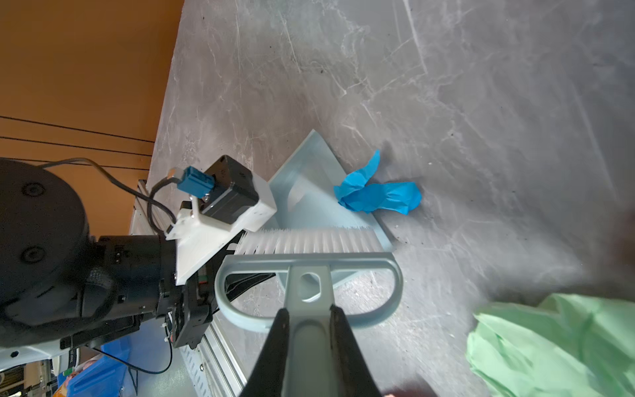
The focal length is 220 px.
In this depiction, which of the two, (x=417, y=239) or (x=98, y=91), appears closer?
(x=417, y=239)

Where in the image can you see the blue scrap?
[378, 195]

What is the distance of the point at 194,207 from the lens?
0.465 feet

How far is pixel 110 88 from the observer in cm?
45.5

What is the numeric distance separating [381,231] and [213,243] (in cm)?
13.3

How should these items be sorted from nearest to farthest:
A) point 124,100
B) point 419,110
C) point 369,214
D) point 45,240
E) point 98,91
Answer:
point 45,240 < point 419,110 < point 369,214 < point 98,91 < point 124,100

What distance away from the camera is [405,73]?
0.180 meters

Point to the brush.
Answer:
[309,264]

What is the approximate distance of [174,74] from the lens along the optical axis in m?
0.453

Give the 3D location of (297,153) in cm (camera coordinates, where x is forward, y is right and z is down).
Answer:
(24.9, -1.4, -4.0)

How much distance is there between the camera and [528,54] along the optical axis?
137mm

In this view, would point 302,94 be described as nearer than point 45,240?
No

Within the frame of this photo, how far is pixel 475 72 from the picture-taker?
0.153m

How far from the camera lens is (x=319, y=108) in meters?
0.232

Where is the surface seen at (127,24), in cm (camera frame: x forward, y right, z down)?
(42.5, -34.8, -29.8)

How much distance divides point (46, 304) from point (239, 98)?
26.9 cm

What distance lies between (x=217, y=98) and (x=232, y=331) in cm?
32.9

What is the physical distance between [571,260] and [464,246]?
50 mm

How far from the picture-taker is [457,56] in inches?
6.25
